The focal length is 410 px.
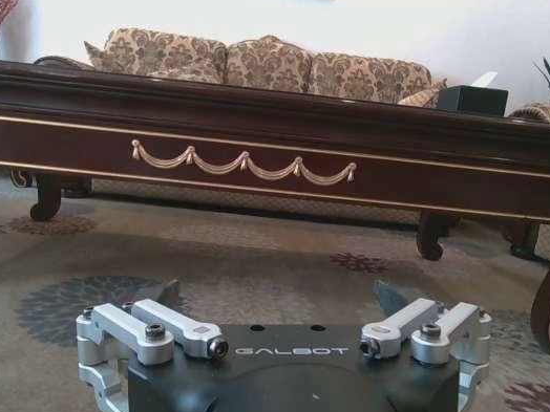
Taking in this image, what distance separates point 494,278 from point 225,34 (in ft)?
7.17

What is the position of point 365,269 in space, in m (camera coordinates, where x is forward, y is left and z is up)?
(1.410, -0.305, -0.216)

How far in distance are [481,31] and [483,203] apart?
2458mm

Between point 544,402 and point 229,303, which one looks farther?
point 229,303

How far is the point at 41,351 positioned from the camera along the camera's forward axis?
0.73 metres

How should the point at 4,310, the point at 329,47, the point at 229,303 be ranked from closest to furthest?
the point at 4,310
the point at 229,303
the point at 329,47

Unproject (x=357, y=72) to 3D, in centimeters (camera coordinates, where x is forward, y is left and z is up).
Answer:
(250.9, -50.1, 81.5)

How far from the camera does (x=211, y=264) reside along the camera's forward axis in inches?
50.77

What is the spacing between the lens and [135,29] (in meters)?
2.44

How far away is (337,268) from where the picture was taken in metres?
1.39

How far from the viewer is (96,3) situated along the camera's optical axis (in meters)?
2.63

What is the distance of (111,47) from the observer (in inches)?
94.93

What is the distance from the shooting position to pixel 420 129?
2.713 ft

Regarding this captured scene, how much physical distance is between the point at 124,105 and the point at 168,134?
0.337 feet

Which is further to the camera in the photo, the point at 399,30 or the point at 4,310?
the point at 399,30

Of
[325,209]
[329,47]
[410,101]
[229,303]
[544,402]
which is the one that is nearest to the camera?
[544,402]

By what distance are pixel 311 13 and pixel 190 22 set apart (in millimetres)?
813

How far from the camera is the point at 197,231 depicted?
1.65 m

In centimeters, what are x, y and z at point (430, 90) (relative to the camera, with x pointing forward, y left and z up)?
(215.1, -80.9, 60.2)

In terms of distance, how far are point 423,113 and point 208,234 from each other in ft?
3.38

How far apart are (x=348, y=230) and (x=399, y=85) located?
1080 millimetres

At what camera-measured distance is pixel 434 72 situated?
9.329 feet

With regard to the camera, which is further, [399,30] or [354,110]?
[399,30]
